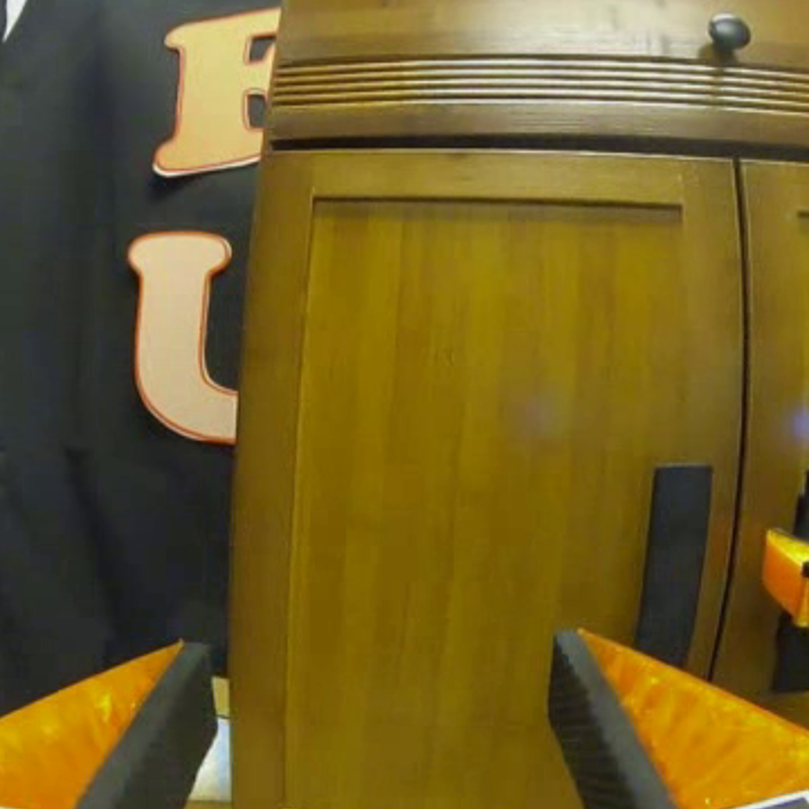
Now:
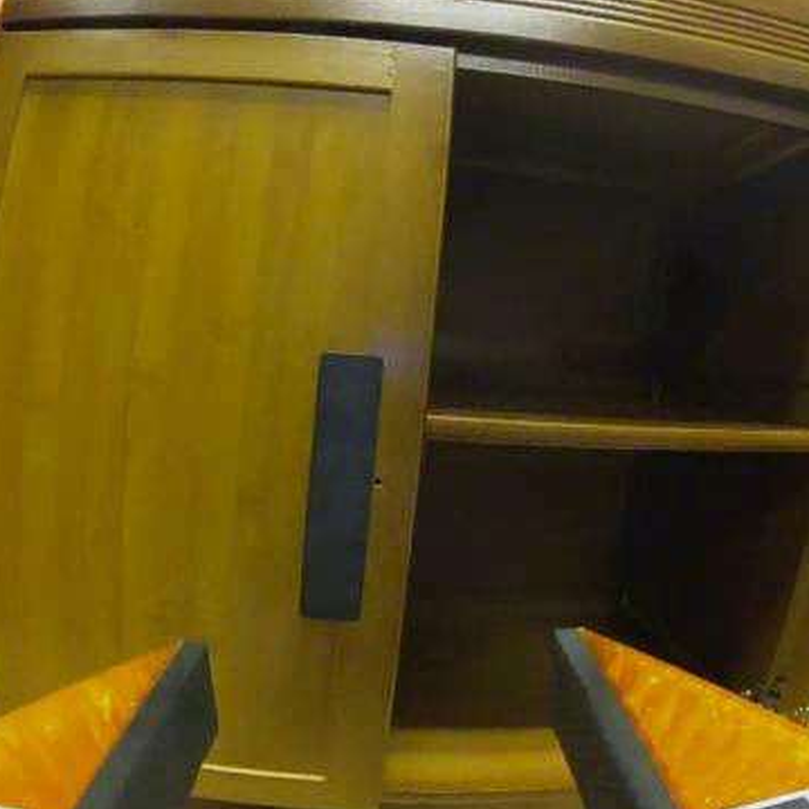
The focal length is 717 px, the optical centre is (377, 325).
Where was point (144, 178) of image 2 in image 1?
[458, 301]
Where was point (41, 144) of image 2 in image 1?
[341, 269]
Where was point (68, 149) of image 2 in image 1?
[370, 274]
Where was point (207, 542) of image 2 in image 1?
[528, 647]
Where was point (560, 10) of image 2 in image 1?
out of view
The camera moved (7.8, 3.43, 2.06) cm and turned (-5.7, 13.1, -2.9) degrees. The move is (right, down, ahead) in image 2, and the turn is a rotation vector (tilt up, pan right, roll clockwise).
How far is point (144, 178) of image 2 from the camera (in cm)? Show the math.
In image 1: (458, 301)
Lens distortion: too large to triangulate
Depth by eye ~ 34.9 cm
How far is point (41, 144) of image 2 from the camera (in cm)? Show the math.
In image 1: (341, 269)
Lens distortion: too large to triangulate
Depth by eye ~ 34.5 cm
